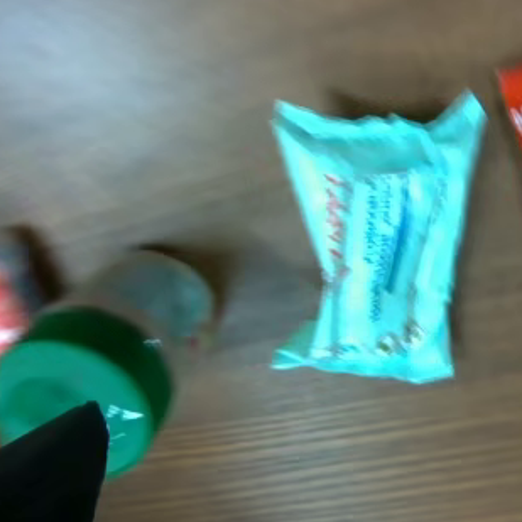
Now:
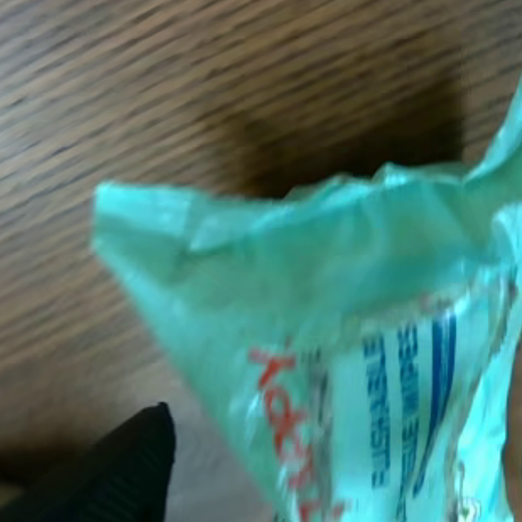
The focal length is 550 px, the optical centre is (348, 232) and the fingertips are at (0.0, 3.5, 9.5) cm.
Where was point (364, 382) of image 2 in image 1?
[366, 198]
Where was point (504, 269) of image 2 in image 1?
[438, 172]
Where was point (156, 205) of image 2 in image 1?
[299, 114]
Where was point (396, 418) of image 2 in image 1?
[379, 225]
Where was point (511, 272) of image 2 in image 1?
[443, 177]
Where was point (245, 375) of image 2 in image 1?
[320, 183]
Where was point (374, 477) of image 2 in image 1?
[365, 255]
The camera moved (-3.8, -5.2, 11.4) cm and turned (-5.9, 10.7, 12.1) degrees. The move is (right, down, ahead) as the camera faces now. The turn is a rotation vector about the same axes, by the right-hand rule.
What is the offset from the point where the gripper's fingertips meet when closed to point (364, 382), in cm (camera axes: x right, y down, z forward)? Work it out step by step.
Match in image 1: (366, 198)
Lens distortion: small
With the camera's turn undone = (366, 198) rotated by (5.9, -10.7, -12.1) degrees = (249, 148)
Parallax in y = 148 - 382 = -234 px
Pixels from centre = 148 - 232 = -84 px
Depth = (focal length × move down - pixels from centre × move ahead) / parallax = (550 × (-5.2) - (-84) × 11.4) / (-234) = (-2860 - (-957.6)) / (-234) = -1902.4 / (-234) = 8.1 cm
Right of the camera = (x - centre x) × depth / focal length = (364 - 348) × 8.1 / 550 = 0.2 cm
Down from the camera = (y - centre y) × depth / focal length = (382 - 232) × 8.1 / 550 = 2.2 cm
From the fingertips = (right, down, depth) - fingertips = (0.2, 2.2, 8.1) - (0.0, 3.5, 9.5) = (0.2, -1.3, -1.4) cm
Between the fingers? maybe
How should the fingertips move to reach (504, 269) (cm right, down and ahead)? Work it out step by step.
Match in image 1: (438, 172)
Lens distortion: small
With the camera's turn undone = (438, 172) rotated by (5.9, -10.7, -12.1) degrees = (315, 108)
Parallax in x = 315 - 504 = -189 px
Pixels from centre = 315 - 348 = -33 px
Depth = (focal length × move right - pixels from centre × move ahead) / parallax = (550 × (-3.8) - (-33) × 11.4) / (-189) = (-2090 - (-376.2)) / (-189) = -1713.8 / (-189) = 9.1 cm
Right of the camera = (x - centre x) × depth / focal length = (504 - 348) × 9.1 / 550 = 2.6 cm
Down from the camera = (y - centre y) × depth / focal length = (269 - 232) × 9.1 / 550 = 0.6 cm
From the fingertips = (right, down, depth) - fingertips = (2.6, 0.6, 9.1) - (0.0, 3.5, 9.5) = (2.6, -2.9, -0.4) cm
Between the fingers? no
